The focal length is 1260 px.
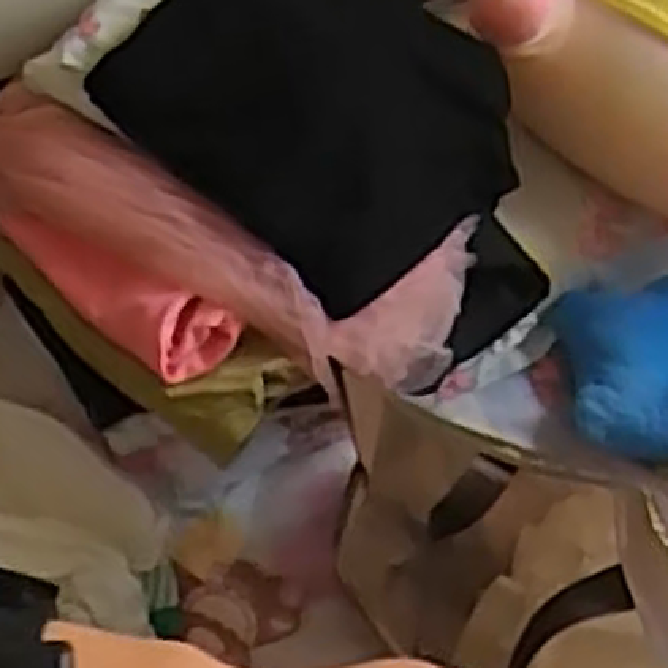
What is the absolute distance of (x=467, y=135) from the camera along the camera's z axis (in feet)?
2.875

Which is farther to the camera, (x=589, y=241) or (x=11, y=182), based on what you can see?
(x=589, y=241)

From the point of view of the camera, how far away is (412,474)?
956 millimetres

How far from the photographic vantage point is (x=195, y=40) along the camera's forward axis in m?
0.815

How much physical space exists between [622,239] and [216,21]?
426mm

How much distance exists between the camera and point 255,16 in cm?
83.4

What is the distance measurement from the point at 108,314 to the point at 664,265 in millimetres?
518

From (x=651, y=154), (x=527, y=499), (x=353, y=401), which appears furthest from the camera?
(x=651, y=154)

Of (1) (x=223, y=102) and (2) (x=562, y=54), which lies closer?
(1) (x=223, y=102)

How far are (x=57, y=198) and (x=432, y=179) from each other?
0.252 metres

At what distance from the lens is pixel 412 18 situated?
0.843 meters

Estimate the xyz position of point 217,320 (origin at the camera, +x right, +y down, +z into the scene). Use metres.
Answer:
(-0.074, -0.009, 0.803)

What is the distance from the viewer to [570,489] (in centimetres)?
89.5

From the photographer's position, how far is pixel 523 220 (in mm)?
1060

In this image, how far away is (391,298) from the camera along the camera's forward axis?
84.2 cm

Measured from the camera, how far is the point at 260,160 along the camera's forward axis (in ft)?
2.687

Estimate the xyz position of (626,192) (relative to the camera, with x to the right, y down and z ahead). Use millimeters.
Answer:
(242, -118, 1049)

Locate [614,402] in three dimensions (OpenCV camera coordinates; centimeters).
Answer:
(21.1, 5.1, 97.1)

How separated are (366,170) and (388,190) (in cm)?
2.1

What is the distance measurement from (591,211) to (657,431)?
19.3 cm

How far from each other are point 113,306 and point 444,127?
10.12 inches

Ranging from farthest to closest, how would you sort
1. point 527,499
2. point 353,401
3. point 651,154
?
point 651,154, point 527,499, point 353,401

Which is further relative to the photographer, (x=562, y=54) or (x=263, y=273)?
(x=562, y=54)
